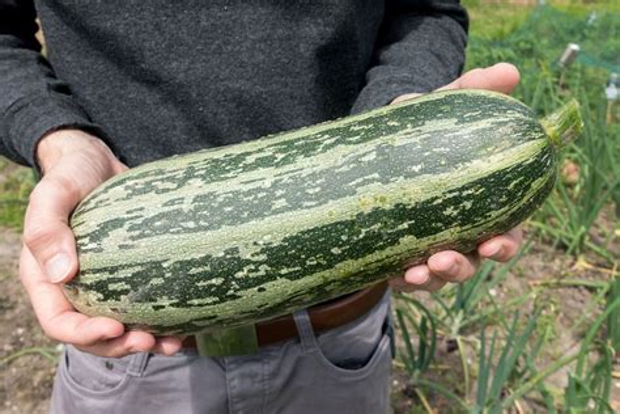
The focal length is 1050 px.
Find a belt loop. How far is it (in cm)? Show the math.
Position in the image: (305, 330)
Edges: (300, 311), (311, 351)
Apparent span = √((311 - 300)² + (351 - 311)²) = 41 px
Actual span ≈ 4.1 cm
Depth = focal length × actual span / apparent span = 1050 × 4.1 / 41 = 105.0 cm
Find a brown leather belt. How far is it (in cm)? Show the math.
Position in the image: (317, 316)
Edges: (183, 345), (382, 295)
Apparent span = √((382 - 183)² + (345 - 295)²) = 205 px
Actual span ≈ 20.0 cm
Depth = focal length × actual span / apparent span = 1050 × 20.0 / 205 = 102.4 cm
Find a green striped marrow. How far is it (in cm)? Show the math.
Position in the image: (309, 212)
Edges: (66, 287), (580, 126)
Apparent span = √((580 - 66)² + (287 - 126)²) = 539 px
Actual span ≈ 44.9 cm
Depth = focal length × actual span / apparent span = 1050 × 44.9 / 539 = 87.5 cm
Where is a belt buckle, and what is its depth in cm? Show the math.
Position in the image: (228, 341)
Edges: (196, 345), (257, 338)
Apparent span = √((257 - 196)² + (345 - 338)²) = 61 px
Actual span ≈ 5.6 cm
Depth = focal length × actual span / apparent span = 1050 × 5.6 / 61 = 96.4 cm
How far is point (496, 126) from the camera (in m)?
0.90
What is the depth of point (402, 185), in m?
0.88
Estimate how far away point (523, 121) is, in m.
0.92
